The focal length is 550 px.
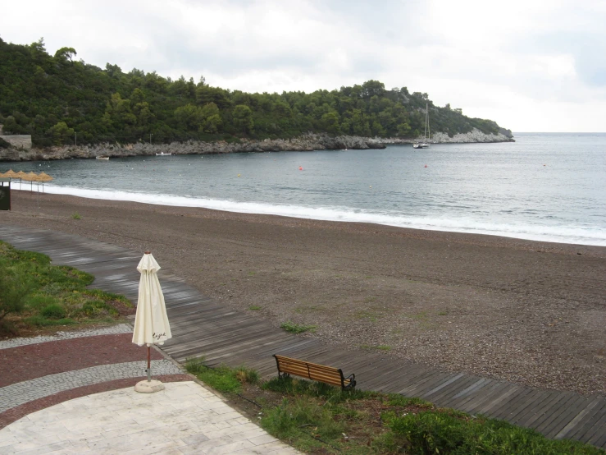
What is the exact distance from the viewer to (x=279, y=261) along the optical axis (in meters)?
17.7

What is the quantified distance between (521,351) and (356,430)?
436cm

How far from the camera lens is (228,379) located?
7.98 m

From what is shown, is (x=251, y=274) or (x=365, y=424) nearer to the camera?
(x=365, y=424)

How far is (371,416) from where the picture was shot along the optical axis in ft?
22.7

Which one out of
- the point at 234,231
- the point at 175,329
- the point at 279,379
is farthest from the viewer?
the point at 234,231

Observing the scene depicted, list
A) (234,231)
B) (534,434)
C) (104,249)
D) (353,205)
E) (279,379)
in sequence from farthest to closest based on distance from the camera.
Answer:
(353,205) → (234,231) → (104,249) → (279,379) → (534,434)

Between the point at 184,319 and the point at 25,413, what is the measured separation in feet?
15.4

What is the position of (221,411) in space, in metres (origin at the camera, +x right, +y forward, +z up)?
(-1.02, 6.96, -2.31)

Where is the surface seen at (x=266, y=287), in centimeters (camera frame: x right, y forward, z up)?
(-93, 1397, -150)

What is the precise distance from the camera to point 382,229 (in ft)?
91.2

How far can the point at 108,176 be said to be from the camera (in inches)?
2677

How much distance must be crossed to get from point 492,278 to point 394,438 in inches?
436

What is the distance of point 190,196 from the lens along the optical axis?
47.9 m

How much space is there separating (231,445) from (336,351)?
149 inches

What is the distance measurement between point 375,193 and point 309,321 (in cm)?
4094

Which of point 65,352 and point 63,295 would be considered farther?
point 63,295

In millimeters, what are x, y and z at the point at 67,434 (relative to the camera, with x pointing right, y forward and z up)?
(-2618, 6141, -2294)

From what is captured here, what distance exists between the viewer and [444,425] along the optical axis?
5.66m

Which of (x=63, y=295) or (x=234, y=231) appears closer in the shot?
(x=63, y=295)

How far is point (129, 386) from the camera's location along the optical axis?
25.4ft

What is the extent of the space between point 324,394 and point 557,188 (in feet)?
178

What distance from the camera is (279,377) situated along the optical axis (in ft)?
26.1
